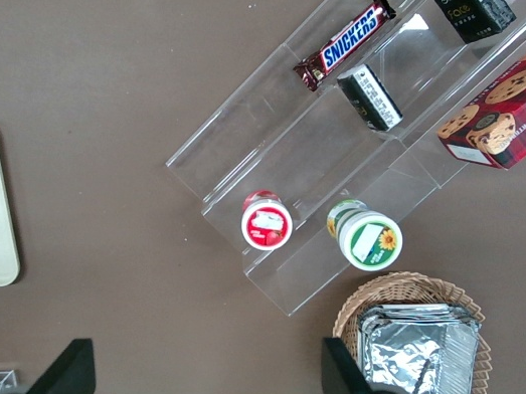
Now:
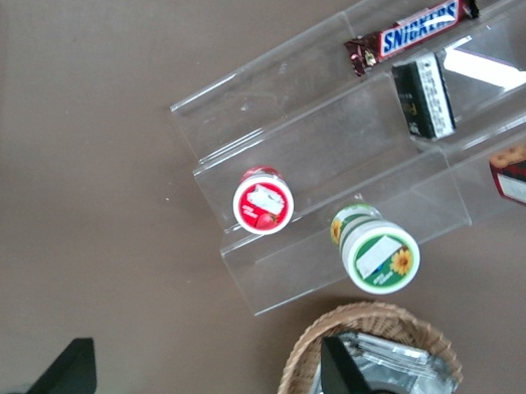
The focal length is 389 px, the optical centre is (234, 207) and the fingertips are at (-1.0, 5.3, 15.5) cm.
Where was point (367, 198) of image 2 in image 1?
[351, 191]
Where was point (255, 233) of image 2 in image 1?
[268, 250]
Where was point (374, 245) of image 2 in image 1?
[362, 234]
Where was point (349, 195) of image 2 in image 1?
[336, 193]
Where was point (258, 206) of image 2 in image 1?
[263, 228]
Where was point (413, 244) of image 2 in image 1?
[393, 224]
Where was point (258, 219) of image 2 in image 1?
[266, 238]
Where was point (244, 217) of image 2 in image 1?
[255, 239]
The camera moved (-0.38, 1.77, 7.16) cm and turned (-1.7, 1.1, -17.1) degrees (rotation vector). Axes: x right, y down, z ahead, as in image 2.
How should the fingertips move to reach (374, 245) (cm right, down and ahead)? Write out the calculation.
Same point in image 1: (362, 234)
Lens distortion: small
Without the rotation = (362, 234) rotated by (1.7, -1.1, 17.1) degrees = (342, 257)
Shift in x = 342 − 374 = -32 px
Pixels from centre = 342 − 234 = 108 px
Depth = (focal length × move right − pixels from centre × move ahead) / shift = (389 × (-0.38) − 108 × 7.16) / (-32) = (-147.82 − 773.28) / (-32) = -921.1 / (-32) = 28.8 cm
Right of the camera = (x − centre x) × depth / focal length = (374 − 234) × 28.8 / 389 = 10.4 cm
Down from the camera = (y − centre y) × depth / focal length = (245 − 207) × 28.8 / 389 = 2.8 cm
From the fingertips = (right, down, depth) − fingertips = (10.4, 2.8, 28.8) − (-1.0, 5.3, 15.5) = (11.4, -2.5, 13.3) cm
Between the fingers? no
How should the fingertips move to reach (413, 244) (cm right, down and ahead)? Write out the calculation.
Same point in image 1: (393, 224)
Lens distortion: small
Without the rotation = (393, 224) rotated by (1.7, -1.1, 17.1) degrees = (374, 257)
Shift in x = 374 − 413 = -39 px
Pixels from centre = 374 − 234 = 140 px
Depth = (focal length × move right − pixels from centre × move ahead) / shift = (389 × (-0.38) − 140 × 7.16) / (-39) = (-147.82 − 1002.4) / (-39) = -1150.22 / (-39) = 29.5 cm
Right of the camera = (x − centre x) × depth / focal length = (413 − 234) × 29.5 / 389 = 13.6 cm
Down from the camera = (y − centre y) × depth / focal length = (244 − 207) × 29.5 / 389 = 2.8 cm
From the fingertips = (right, down, depth) − fingertips = (13.6, 2.8, 29.5) − (-1.0, 5.3, 15.5) = (14.6, -2.5, 14.0) cm
Between the fingers? no
